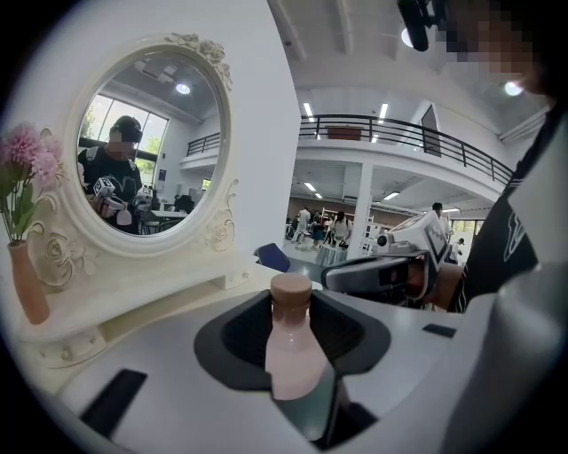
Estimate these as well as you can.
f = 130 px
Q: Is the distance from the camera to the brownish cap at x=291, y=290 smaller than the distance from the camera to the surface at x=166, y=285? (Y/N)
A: Y
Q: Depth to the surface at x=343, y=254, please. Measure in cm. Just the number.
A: 277.1
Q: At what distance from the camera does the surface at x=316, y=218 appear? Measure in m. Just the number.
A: 4.806
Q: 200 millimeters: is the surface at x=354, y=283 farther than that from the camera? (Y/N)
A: N
